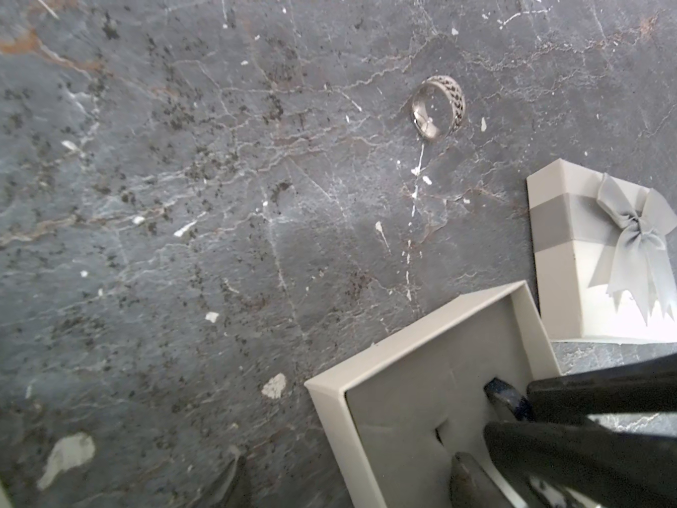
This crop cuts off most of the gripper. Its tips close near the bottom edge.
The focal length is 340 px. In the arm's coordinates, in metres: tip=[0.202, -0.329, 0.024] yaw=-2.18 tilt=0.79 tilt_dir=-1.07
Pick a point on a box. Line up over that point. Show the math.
Box: pixel (403, 410)
Going straight down, the gripper lands at: (350, 479)
Offset right in the picture ≈ 0.010 m
Offset up in the picture ≈ 0.018 m
Picture right, in the arm's axes = (cos(yaw), sin(yaw)) = (cos(-2.18), sin(-2.18)) = (-0.572, -0.820)
Picture up, in the arm's axes = (-sin(yaw), cos(yaw)) = (0.820, -0.572)
Move = offset right * picture right + offset up * picture up = 0.010 * (-0.572, -0.820) + 0.018 * (0.820, -0.572) = (0.009, -0.018) m
Goal = tip + move = (0.202, -0.329) + (0.009, -0.018) = (0.211, -0.347) m
Length of the move = sqrt(0.009^2 + (-0.018)^2) = 0.02012 m
Lined up already (within 0.02 m)? 0.02012 >= 0.02, so no
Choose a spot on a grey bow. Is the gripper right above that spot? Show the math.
Grey bow: pixel (642, 273)
Going straight down, the gripper lands at: (350, 479)
Offset right in the picture ≈ 0.137 m
Offset up in the picture ≈ 0.068 m
Picture right, in the arm's axes = (cos(yaw), sin(yaw)) = (cos(-2.18), sin(-2.18)) = (-0.572, -0.820)
Picture up, in the arm's axes = (-sin(yaw), cos(yaw)) = (0.820, -0.572)
Move = offset right * picture right + offset up * picture up = 0.137 * (-0.572, -0.820) + 0.068 * (0.820, -0.572) = (-0.023, -0.151) m
Goal = tip + move = (0.202, -0.329) + (-0.023, -0.151) = (0.179, -0.480) m
Length of the move = sqrt((-0.023)^2 + (-0.151)^2) = 0.153 m
Lined up (within 0.02 m)? 0.153 >= 0.02, so no
